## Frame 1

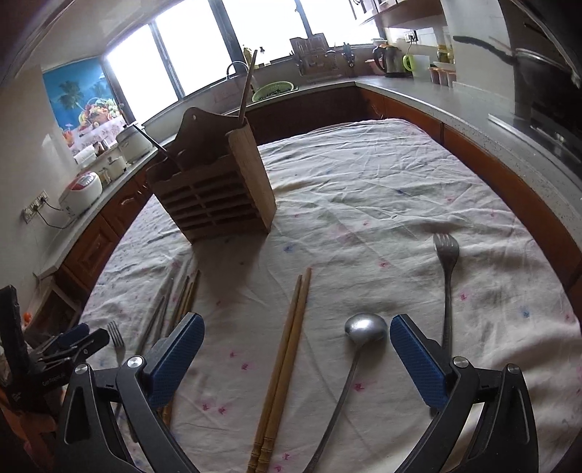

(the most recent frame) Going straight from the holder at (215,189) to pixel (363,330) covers 9 in.
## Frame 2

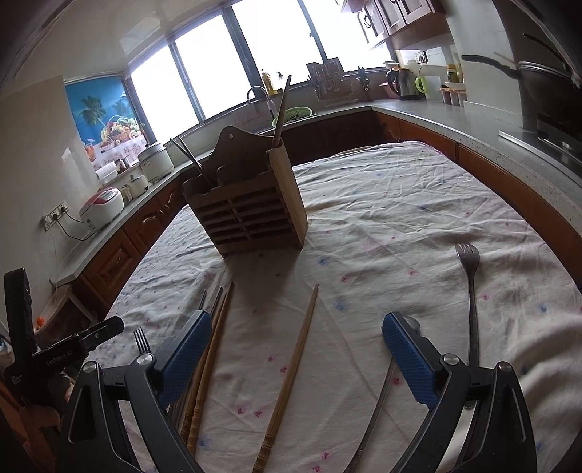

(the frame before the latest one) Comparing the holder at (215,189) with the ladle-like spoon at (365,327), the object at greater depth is the holder.
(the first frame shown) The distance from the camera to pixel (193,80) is 60 in.
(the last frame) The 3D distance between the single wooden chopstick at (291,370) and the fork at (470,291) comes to 7 in.
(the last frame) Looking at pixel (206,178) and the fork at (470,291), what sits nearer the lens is the fork at (470,291).
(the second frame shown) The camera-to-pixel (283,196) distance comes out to 11 in.
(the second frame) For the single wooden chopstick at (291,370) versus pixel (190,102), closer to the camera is the single wooden chopstick at (291,370).
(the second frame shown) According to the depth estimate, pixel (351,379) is 6 in from the camera.
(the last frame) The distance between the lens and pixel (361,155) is 21 in.
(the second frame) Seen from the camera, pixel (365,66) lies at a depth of 56 in.
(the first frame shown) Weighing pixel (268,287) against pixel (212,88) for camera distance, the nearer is pixel (268,287).
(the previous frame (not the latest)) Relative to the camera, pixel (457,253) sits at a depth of 7 in.
